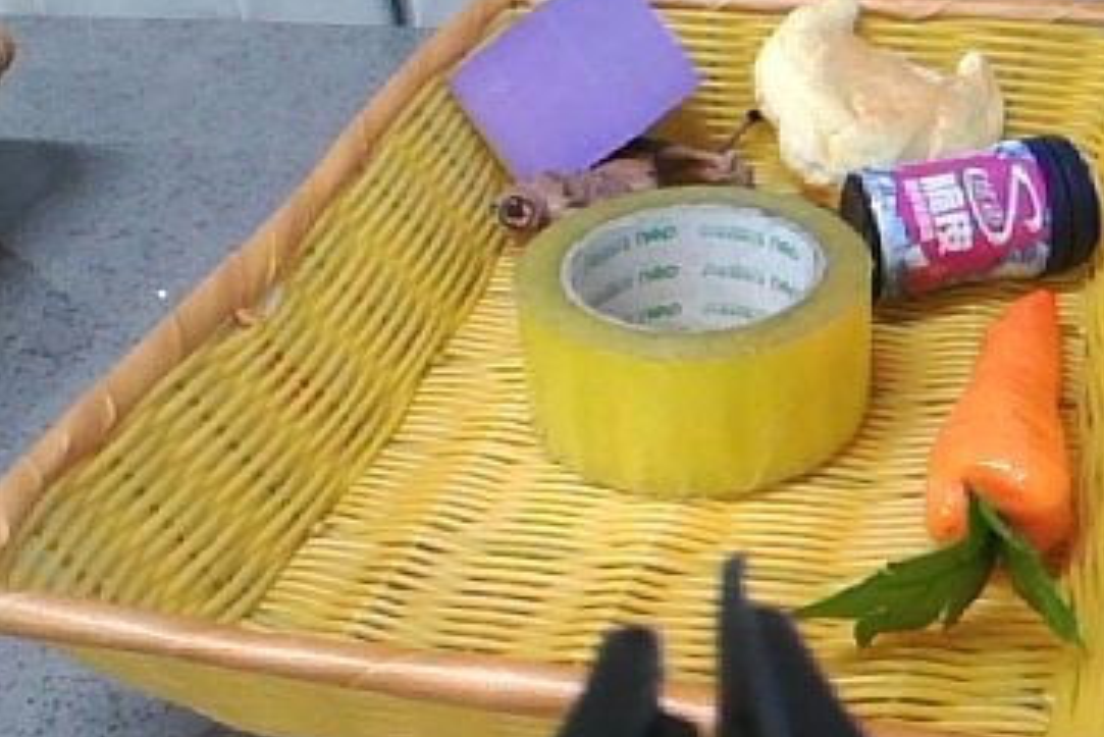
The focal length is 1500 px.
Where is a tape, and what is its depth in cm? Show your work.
Position in the image: (689, 340)
Edge pixels: (521, 342), (870, 342)
Size in pixels = 870 − 521 = 349 px
Real size ≈ 10.4 cm
Depth = focal length × real size / size in pixels = 1500 × 10.4 / 349 = 44.7 cm
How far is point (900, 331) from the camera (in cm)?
52.2
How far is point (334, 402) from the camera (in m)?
0.47
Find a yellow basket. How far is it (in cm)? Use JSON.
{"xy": [319, 417], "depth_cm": 46.2}
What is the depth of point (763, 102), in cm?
57.3
